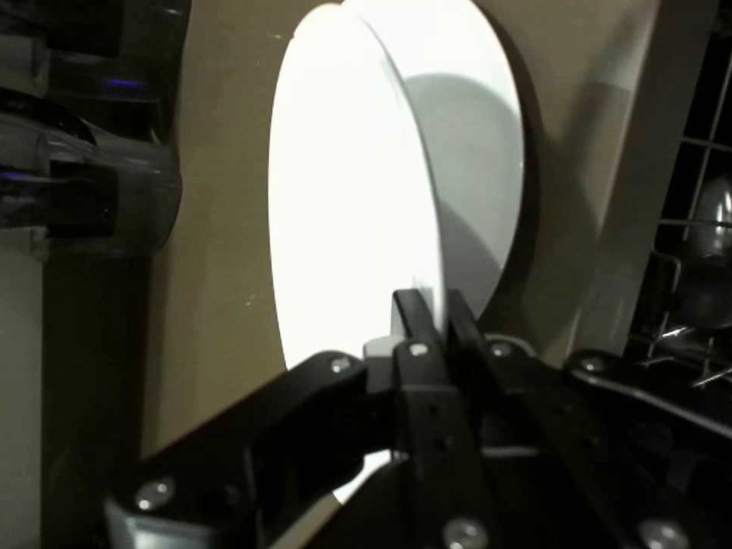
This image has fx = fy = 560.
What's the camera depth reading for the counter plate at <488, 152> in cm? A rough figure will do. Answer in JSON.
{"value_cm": 23}
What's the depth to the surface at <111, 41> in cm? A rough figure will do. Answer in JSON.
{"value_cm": 53}
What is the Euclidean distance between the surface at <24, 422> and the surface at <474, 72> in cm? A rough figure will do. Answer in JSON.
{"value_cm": 73}
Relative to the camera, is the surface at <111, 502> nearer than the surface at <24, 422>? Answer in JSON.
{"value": true}
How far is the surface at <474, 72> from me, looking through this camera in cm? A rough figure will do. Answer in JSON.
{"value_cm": 23}
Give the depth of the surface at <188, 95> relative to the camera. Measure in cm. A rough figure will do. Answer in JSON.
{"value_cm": 55}
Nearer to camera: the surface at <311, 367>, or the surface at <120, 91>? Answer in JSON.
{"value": "surface at <311, 367>"}
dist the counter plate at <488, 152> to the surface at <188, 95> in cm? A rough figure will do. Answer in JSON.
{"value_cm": 41}
